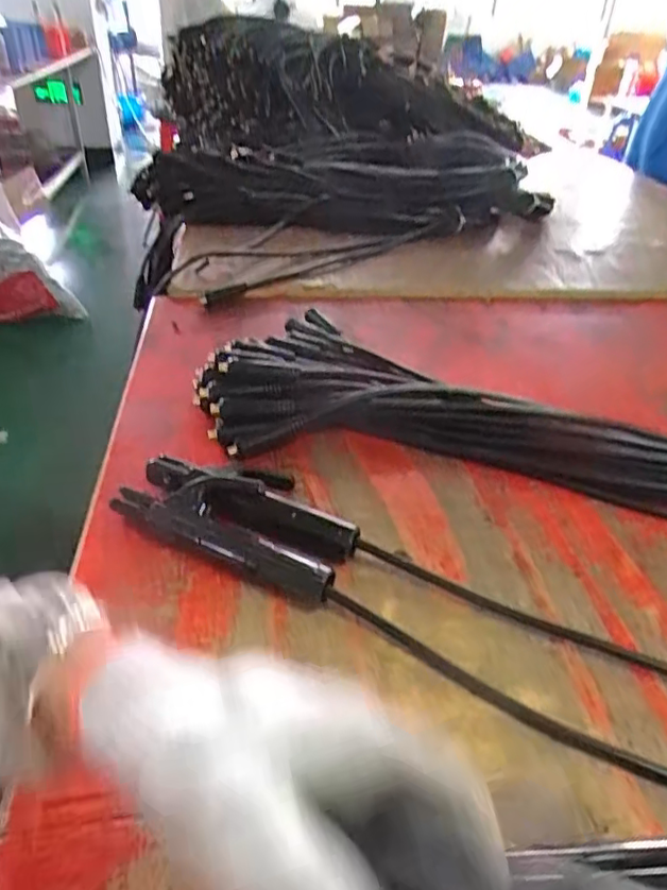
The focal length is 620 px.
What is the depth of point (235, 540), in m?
0.47
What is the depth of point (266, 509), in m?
0.48
